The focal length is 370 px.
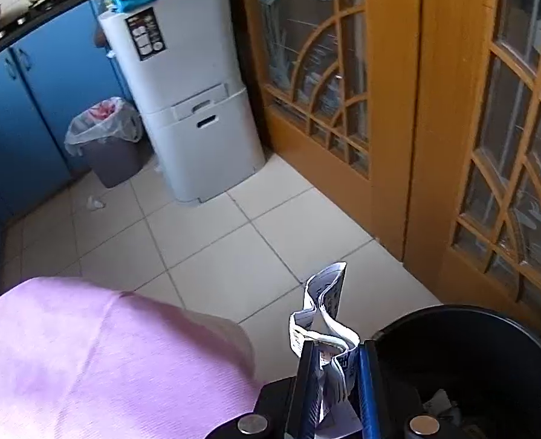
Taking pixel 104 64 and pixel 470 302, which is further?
pixel 104 64

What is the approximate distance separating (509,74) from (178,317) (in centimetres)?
48.7

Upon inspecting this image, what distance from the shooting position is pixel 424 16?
1.550 feet

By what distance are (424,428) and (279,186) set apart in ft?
3.862

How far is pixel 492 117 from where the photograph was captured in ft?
1.520

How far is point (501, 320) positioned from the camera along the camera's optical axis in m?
0.315

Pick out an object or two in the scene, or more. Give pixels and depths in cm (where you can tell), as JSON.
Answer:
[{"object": "crumpled printed paper wrapper", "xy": [326, 313]}, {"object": "pink cloth", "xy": [87, 410], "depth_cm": 19.9}, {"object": "black trash bin", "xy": [468, 337], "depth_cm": 35.3}]

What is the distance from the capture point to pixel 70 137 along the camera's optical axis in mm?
1295

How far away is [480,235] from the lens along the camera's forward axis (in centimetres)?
58.8

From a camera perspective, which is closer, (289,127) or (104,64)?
(289,127)

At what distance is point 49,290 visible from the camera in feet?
0.938

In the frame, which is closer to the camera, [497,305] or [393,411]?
[393,411]

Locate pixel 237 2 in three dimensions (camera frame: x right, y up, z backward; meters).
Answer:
(-0.127, 0.668, -1.002)

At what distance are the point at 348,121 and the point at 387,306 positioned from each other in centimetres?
45.5

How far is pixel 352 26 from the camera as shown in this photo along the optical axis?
2.128 feet

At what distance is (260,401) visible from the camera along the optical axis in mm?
89

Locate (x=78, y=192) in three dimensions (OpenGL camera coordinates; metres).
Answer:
(-0.869, 0.144, -1.517)

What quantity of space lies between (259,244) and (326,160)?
0.999ft
